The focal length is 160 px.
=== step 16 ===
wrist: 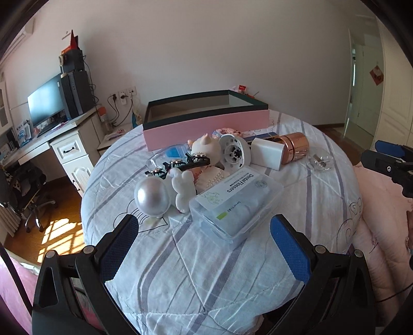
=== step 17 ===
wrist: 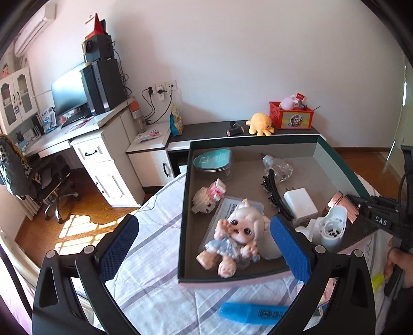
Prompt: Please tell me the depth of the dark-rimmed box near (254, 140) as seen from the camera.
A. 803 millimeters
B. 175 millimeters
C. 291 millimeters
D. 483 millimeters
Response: C

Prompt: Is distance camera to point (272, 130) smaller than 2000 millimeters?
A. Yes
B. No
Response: A

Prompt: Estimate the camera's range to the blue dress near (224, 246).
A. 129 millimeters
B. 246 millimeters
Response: A

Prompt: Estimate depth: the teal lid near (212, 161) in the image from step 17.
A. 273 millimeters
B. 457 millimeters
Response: A

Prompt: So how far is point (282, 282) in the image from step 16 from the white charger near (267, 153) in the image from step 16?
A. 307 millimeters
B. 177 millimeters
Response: B

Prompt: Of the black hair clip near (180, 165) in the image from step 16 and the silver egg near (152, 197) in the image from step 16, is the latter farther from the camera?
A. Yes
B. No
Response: B

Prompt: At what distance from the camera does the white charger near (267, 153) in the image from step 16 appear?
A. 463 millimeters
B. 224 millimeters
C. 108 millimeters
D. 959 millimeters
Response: B

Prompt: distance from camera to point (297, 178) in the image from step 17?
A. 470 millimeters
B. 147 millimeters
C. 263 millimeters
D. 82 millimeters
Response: C

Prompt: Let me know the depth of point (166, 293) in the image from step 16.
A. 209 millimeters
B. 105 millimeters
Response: B

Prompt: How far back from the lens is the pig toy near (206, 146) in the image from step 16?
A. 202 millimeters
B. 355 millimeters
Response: A

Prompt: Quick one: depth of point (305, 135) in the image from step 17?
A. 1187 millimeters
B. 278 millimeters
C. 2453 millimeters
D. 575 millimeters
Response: B

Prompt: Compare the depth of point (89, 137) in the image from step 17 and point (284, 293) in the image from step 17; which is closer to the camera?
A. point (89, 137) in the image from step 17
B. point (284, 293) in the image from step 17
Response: B

